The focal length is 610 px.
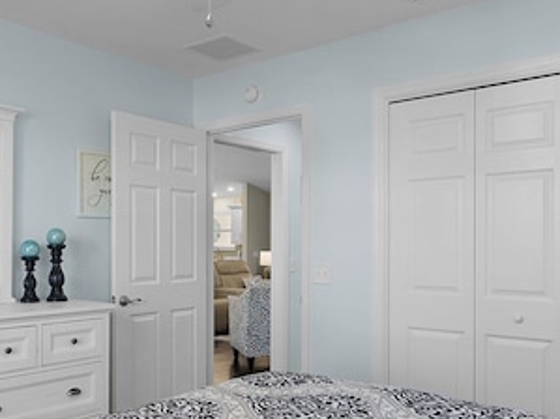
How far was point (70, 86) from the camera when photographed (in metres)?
3.59

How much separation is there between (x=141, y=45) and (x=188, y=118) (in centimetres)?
78

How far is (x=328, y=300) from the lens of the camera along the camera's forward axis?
3.64 m

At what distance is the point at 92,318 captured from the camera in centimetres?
301

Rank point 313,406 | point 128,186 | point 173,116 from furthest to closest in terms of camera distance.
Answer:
1. point 173,116
2. point 128,186
3. point 313,406

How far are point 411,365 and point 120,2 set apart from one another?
7.95 ft

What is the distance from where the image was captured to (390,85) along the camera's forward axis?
11.5 feet

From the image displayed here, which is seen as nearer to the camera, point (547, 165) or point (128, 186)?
point (547, 165)

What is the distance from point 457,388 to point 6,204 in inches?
101

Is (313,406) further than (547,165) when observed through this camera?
No

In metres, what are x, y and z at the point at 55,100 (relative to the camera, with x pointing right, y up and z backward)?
(-1.32, 0.64, -3.50)

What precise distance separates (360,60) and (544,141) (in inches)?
43.4

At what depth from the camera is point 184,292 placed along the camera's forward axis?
398 centimetres

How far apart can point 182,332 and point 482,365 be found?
1.84m

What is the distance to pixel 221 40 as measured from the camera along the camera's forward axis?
362 centimetres

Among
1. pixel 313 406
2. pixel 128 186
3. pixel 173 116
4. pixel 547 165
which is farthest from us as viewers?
pixel 173 116

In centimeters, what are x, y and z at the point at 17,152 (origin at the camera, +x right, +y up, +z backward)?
(-146, 32, -328)

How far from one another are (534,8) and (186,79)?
2.24 m

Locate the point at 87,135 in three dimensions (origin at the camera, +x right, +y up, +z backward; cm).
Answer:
(-118, 45, -366)

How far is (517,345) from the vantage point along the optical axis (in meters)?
3.07

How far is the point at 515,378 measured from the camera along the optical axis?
3.06m

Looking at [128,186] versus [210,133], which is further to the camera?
[210,133]

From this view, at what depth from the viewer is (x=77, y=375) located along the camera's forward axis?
2894mm
